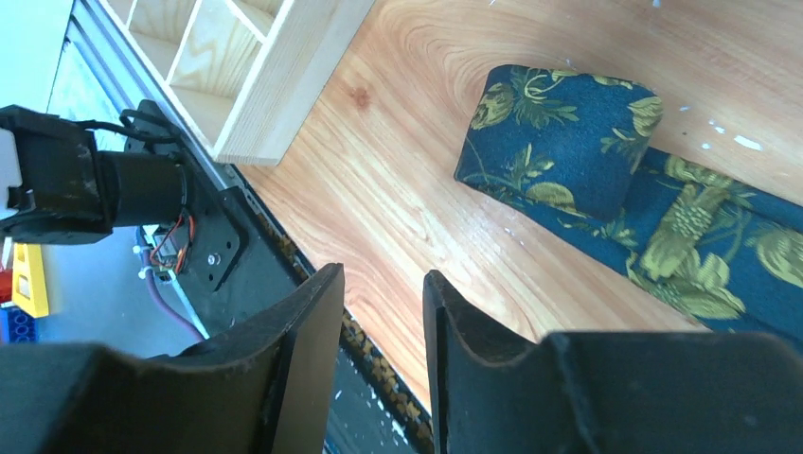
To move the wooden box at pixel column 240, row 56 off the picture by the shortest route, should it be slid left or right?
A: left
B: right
A
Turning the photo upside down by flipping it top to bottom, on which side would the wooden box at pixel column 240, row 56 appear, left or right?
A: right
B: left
B
